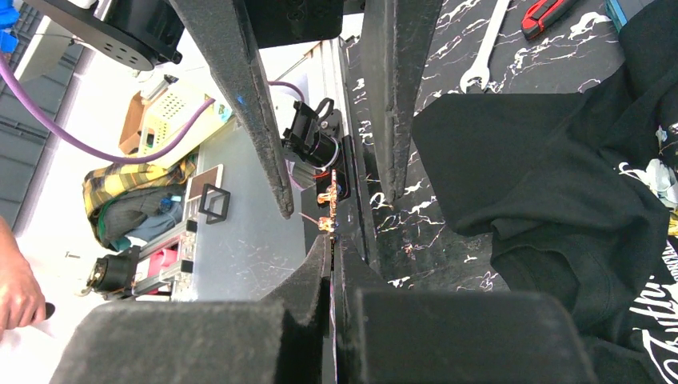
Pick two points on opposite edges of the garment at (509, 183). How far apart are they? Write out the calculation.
Physical size ≈ 23.9 cm
Opposite edges: (431, 180), (650, 191)
Size in the image = √((650 - 431)² + (191 - 180)²) = 219 px
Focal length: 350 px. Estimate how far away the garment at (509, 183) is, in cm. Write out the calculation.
Depth = focal length · physical size / size in the image = 350 · 23.9 / 219 = 38.2 cm
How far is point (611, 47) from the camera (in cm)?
40.6
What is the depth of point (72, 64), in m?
2.260
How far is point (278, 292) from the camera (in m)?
0.084
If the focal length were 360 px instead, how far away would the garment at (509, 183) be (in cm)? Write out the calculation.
Depth = focal length · physical size / size in the image = 360 · 23.9 / 219 = 39.3 cm
